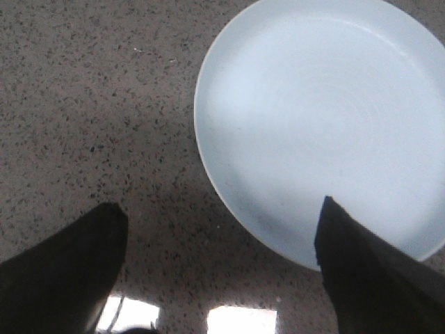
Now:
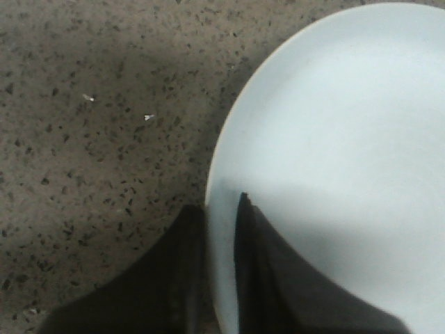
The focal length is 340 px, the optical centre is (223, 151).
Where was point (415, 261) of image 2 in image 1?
[350, 151]
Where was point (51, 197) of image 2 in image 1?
[117, 104]
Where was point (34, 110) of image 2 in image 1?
[107, 57]
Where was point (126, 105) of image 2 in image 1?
[159, 54]
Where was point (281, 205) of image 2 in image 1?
[255, 112]
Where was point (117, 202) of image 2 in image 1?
[154, 108]
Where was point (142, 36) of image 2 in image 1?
[169, 16]
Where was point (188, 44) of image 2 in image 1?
[197, 20]
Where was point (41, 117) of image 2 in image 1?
[111, 61]
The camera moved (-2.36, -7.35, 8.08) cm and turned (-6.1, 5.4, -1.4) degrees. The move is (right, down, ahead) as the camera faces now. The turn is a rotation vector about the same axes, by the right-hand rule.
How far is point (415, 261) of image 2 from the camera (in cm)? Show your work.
In image 1: (350, 151)
Lens distortion: small
Corrected for the turn = (350, 151) rotated by (6.1, -5.4, 1.4) degrees = (316, 118)
Disparity in y = 118 − 261 = -143 px
Pixels from centre = 118 − 151 = -33 px
Depth = (focal length × move down − pixels from centre × move ahead) ÷ disparity = (340 × (-7.35) − (-33) × 8.08) ÷ (-143) = (-2499 − (-266.64)) ÷ (-143) = -2232.36 ÷ (-143) = 15.6 cm
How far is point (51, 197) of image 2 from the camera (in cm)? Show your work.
In image 1: (117, 104)
Lens distortion: small
Corrected for the turn = (117, 104) rotated by (6.1, -5.4, 1.4) degrees = (80, 61)
Disparity in y = 61 − 197 = -136 px
Pixels from centre = 61 − 151 = -90 px
Depth = (focal length × move down − pixels from centre × move ahead) ÷ disparity = (340 × (-7.35) − (-90) × 8.08) ÷ (-136) = (-2499 − (-727.2)) ÷ (-136) = -1771.8 ÷ (-136) = 13.0 cm
